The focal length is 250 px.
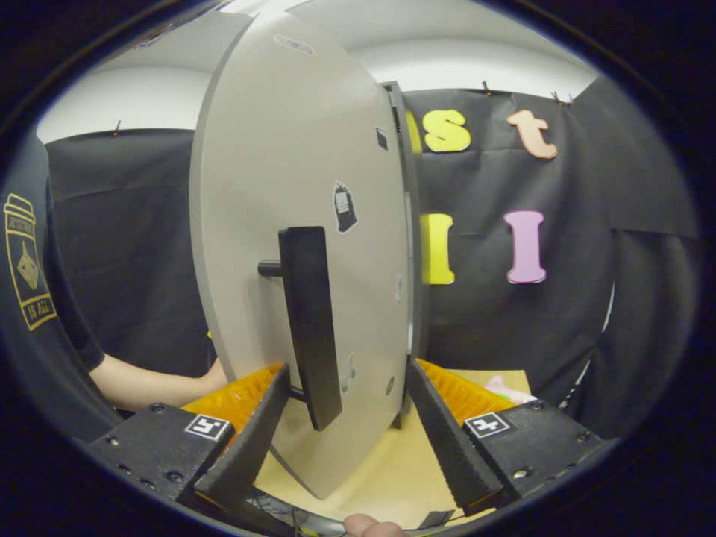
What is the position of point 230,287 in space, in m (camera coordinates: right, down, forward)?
(-0.066, 0.011, 0.112)

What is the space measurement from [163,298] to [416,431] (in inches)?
29.67

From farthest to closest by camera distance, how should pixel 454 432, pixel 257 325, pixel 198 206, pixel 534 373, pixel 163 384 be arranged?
pixel 534 373 → pixel 163 384 → pixel 257 325 → pixel 198 206 → pixel 454 432

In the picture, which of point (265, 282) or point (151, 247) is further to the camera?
point (151, 247)

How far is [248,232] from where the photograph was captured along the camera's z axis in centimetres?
12.2

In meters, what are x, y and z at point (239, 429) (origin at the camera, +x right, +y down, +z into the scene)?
(-0.044, 0.070, 0.063)

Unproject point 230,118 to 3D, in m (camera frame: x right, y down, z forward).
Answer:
(-0.072, -0.099, 0.098)

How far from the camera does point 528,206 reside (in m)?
0.58

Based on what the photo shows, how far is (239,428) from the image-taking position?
0.06 meters

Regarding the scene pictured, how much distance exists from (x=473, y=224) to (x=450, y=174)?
19.8 centimetres

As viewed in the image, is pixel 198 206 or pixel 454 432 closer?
pixel 454 432

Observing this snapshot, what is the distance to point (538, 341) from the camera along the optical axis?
605 millimetres

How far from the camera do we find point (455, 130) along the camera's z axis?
62.6 centimetres

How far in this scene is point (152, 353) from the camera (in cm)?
41.7

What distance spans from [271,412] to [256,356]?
4.2cm

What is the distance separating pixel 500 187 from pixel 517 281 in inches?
12.99

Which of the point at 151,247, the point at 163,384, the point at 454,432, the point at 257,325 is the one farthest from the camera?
the point at 151,247

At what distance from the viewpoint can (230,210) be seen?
0.11 meters

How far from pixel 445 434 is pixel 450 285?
0.72 meters

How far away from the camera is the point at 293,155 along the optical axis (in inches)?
5.81

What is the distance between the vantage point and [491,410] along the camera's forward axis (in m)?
0.07

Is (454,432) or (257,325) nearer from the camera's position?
(454,432)

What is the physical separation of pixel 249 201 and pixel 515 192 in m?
0.76
